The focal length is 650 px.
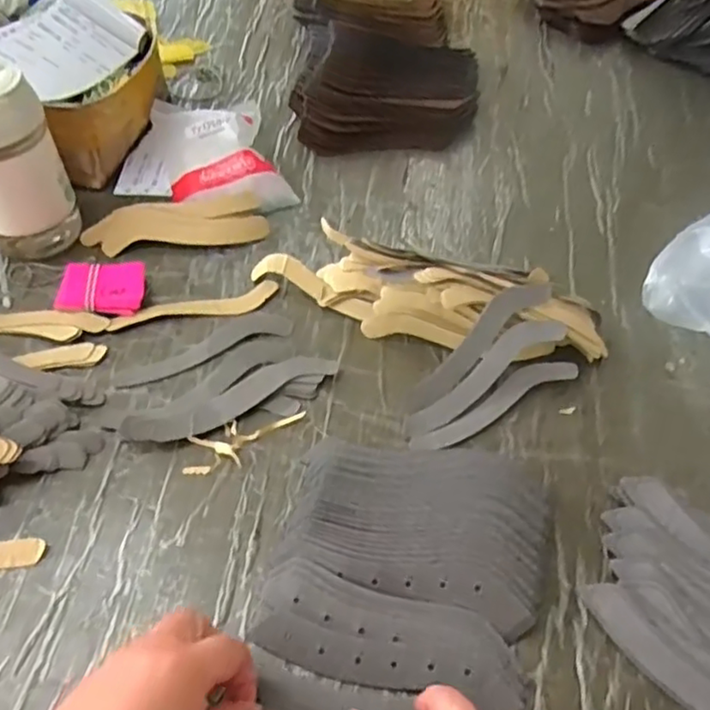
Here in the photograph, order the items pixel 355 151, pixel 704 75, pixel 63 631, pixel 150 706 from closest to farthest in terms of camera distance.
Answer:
pixel 150 706
pixel 63 631
pixel 355 151
pixel 704 75

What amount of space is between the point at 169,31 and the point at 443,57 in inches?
14.39

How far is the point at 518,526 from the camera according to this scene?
42.5 cm

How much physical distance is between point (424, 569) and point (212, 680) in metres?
0.147

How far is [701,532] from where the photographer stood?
0.429 m

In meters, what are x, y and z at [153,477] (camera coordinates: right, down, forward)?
(-0.144, 0.087, 0.463)

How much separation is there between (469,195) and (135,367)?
1.223 feet

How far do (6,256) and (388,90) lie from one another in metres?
0.428

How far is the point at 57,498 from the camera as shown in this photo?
451 millimetres

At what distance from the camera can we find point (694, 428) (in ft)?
1.627

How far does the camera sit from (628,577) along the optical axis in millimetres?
415

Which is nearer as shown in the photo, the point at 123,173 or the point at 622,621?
the point at 622,621

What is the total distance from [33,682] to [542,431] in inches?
14.73

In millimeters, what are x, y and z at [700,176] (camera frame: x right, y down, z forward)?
(367, -190, 688)

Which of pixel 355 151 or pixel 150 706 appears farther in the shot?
pixel 355 151

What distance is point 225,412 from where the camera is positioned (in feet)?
1.620

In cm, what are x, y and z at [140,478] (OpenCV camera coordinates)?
(-15.4, 8.8, 46.3)

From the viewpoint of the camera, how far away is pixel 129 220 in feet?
2.005

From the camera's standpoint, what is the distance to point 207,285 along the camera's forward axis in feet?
1.892

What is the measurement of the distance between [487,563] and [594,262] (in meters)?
0.326

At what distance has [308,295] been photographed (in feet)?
1.876

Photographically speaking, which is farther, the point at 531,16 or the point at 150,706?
the point at 531,16

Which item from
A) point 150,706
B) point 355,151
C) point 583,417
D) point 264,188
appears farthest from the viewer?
point 355,151
